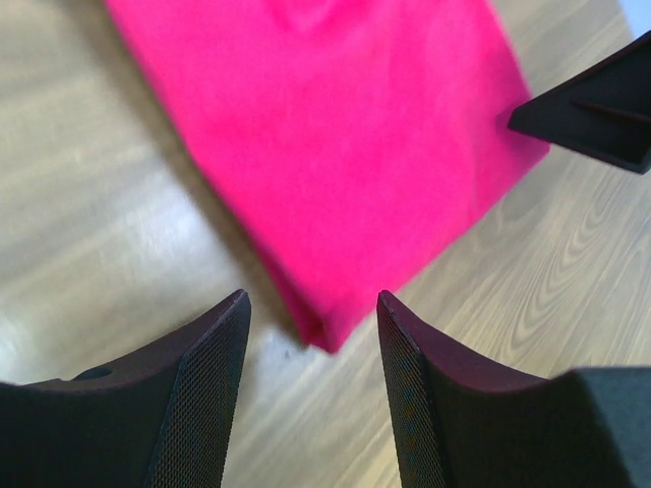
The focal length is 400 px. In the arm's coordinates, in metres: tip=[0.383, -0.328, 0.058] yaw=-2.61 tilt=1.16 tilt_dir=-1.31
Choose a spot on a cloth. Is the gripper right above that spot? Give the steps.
Cloth: at (342, 121)
Where the gripper would land: (271, 304)
Error right in the image ~ 0.026 m
Error up in the image ~ 0.090 m
Image right, in the arm's axes = (cos(yaw), sin(yaw)) = (cos(-2.61), sin(-2.61)) = (-0.862, -0.507)
Image up, in the arm's axes = (-sin(yaw), cos(yaw)) = (0.507, -0.862)
Move = error right * image right + error up * image up = 0.026 * (-0.862, -0.507) + 0.090 * (0.507, -0.862) = (0.023, -0.091) m
Goal = tip + move = (0.383, -0.328) + (0.023, -0.091) = (0.406, -0.419) m
Distance to move = sqrt(0.023**2 + (-0.091)**2) = 0.094 m
Lined up (within 0.02 m)? 0.094 >= 0.02, so no
